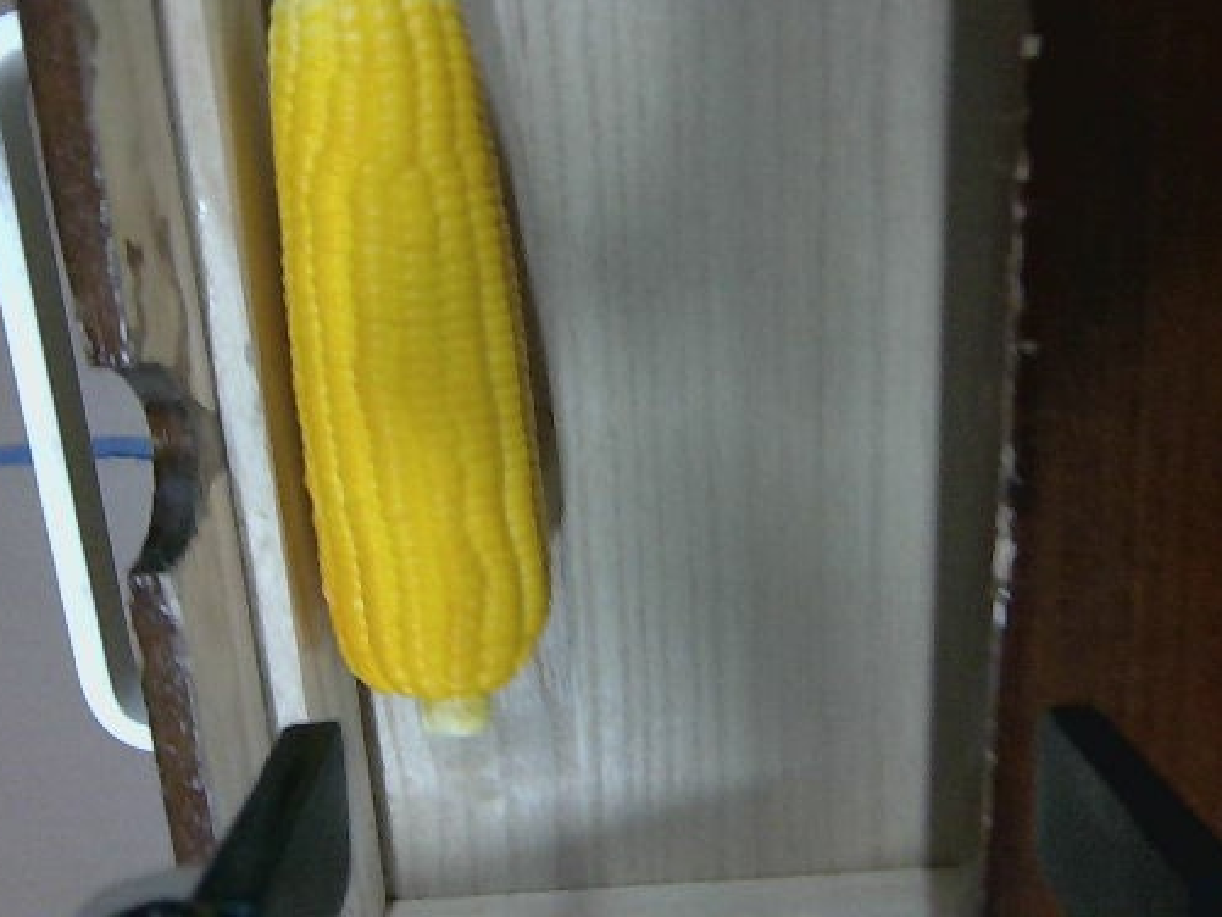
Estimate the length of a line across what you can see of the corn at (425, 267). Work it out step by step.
Physical span: about 4.1 cm
Opposite edges: (286, 282), (512, 258)
Span in pixels = sqrt((512 - 286)^2 + (282 - 258)^2) = 227 px
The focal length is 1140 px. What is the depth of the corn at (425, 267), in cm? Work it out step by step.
Depth = focal length * physical span / span in pixels = 1140 * 4.1 / 227 = 20.6 cm
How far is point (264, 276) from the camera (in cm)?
20.8
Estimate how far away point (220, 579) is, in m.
0.21
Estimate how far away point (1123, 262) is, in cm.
19.1
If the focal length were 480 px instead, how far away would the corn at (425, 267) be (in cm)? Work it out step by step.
Depth = focal length * physical span / span in pixels = 480 * 4.1 / 227 = 8.7 cm
